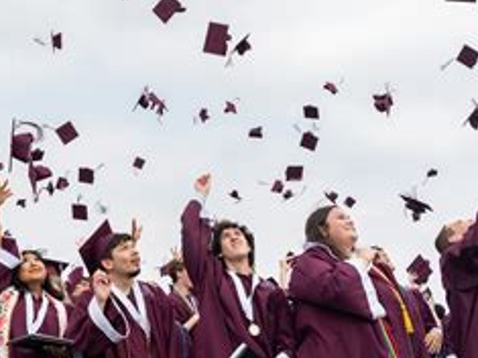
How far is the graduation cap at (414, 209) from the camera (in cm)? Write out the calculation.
Edges: (402, 194), (419, 220)
True size ≈ 29.3 cm
Size in pixels = √((419 - 402)² + (220 - 194)²) = 31 px
Focal length ≈ 900 px
Distance = focal length × true size / size in pixels = 900 × 29.3 / 31 = 850.6 cm
